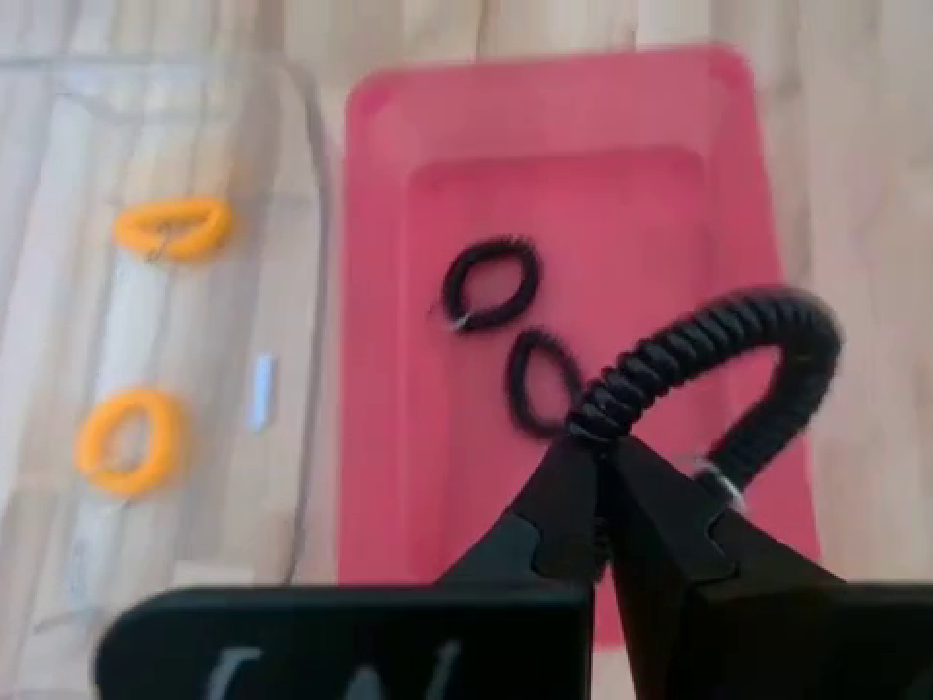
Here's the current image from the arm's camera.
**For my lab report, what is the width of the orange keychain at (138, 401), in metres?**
Approximately 0.052 metres.

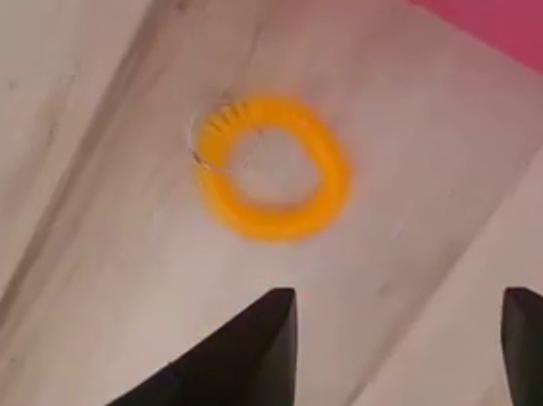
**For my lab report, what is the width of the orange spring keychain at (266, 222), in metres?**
Approximately 0.052 metres.

